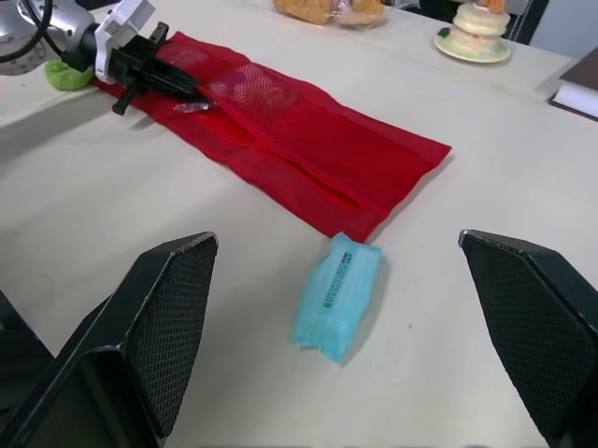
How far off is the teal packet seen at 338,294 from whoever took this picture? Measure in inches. ~10.1 inches.
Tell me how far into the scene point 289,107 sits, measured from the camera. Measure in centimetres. ~43.3 centimetres.
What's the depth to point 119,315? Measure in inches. ~2.4 inches.
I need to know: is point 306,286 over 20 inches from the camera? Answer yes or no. No.
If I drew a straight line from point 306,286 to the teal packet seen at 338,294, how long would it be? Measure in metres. ~0.026 metres.
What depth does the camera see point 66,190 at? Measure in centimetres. ~35.0 centimetres.
